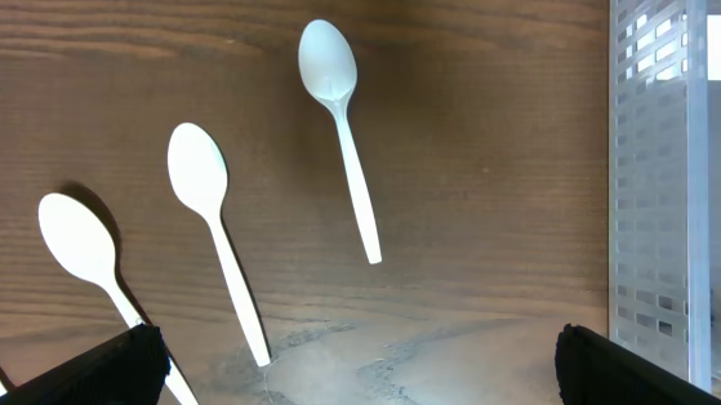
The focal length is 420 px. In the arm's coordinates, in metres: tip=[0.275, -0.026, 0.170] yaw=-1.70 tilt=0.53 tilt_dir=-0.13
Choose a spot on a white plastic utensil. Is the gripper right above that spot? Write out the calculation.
White plastic utensil: pixel (199, 174)
Spot straight below the gripper: (352, 274)
Offset right in the picture: about -0.102 m
Offset up in the picture: about 0.064 m
Picture right, in the arm's axes = (cos(yaw), sin(yaw)) = (cos(-1.70), sin(-1.70)) = (-0.129, -0.992)
Picture up, in the arm's axes = (-sin(yaw), cos(yaw)) = (0.992, -0.129)
Move = offset right * picture right + offset up * picture up = -0.102 * (-0.129, -0.992) + 0.064 * (0.992, -0.129) = (0.077, 0.093) m
Goal = tip + move = (0.275, -0.026) + (0.077, 0.093) = (0.352, 0.067) m
Length of the move = sqrt(0.077^2 + 0.093^2) = 0.121 m
Lined up (within 0.02 m)? 0.121 >= 0.02, so no
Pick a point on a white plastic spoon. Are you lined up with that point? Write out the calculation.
White plastic spoon: pixel (75, 232)
Spot straight below the gripper: (352, 274)
Offset right in the picture: about -0.180 m
Offset up in the picture: about 0.025 m
Picture right, in the arm's axes = (cos(yaw), sin(yaw)) = (cos(-1.70), sin(-1.70)) = (-0.129, -0.992)
Picture up, in the arm's axes = (-sin(yaw), cos(yaw)) = (0.992, -0.129)
Move = offset right * picture right + offset up * picture up = -0.180 * (-0.129, -0.992) + 0.025 * (0.992, -0.129) = (0.048, 0.175) m
Goal = tip + move = (0.275, -0.026) + (0.048, 0.175) = (0.323, 0.149) m
Length of the move = sqrt(0.048^2 + 0.175^2) = 0.181 m
Lined up (within 0.02 m)? 0.181 >= 0.02, so no
